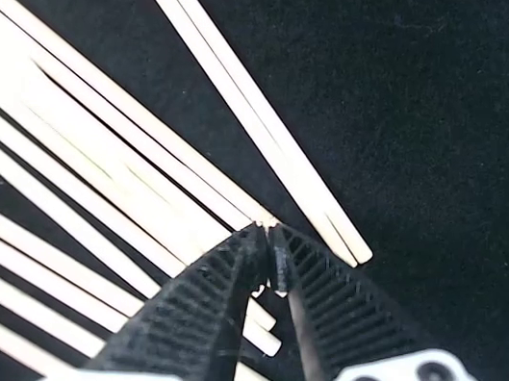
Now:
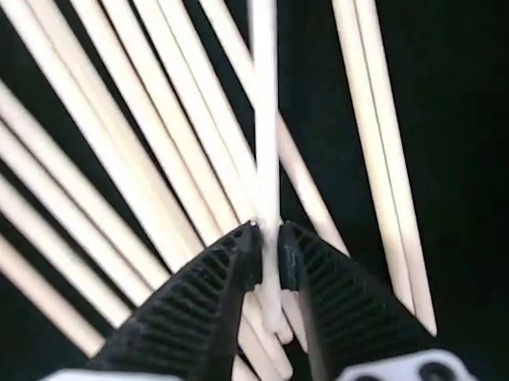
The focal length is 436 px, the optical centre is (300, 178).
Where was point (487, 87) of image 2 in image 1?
[323, 35]
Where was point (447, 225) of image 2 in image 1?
[344, 158]
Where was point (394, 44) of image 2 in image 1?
[232, 32]
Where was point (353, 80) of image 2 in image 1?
[210, 69]
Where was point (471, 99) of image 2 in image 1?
[315, 49]
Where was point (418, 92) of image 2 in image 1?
[268, 60]
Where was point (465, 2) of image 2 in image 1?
out of view
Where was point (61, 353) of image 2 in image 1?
out of view
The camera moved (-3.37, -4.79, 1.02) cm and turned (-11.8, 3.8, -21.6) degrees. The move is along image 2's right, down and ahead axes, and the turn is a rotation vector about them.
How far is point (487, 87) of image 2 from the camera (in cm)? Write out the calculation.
Same point in image 1: (323, 35)
Lens distortion: small
Corrected for the turn = (323, 35) rotated by (11.8, -3.8, 21.6) degrees = (369, -55)
Disparity in y = -55 − 87 = -142 px
Pixels from centre = -55 − 178 = -233 px
Depth = (focal length × move down − pixels from centre × move ahead) / disparity = (436 × (-4.79) − (-233) × 1.02) / (-142) = (-2088.44 − (-237.66)) / (-142) = -1850.78 / (-142) = 13.0 cm
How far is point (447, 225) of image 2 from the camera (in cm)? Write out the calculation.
Same point in image 1: (344, 158)
Lens distortion: small
Corrected for the turn = (344, 158) rotated by (11.8, -3.8, 21.6) degrees = (338, 81)
Disparity in y = 81 − 225 = -144 px
Pixels from centre = 81 − 178 = -97 px
Depth = (focal length × move down − pixels from centre × move ahead) / disparity = (436 × (-4.79) − (-97) × 1.02) / (-144) = (-2088.44 − (-98.94)) / (-144) = -1989.5 / (-144) = 13.8 cm
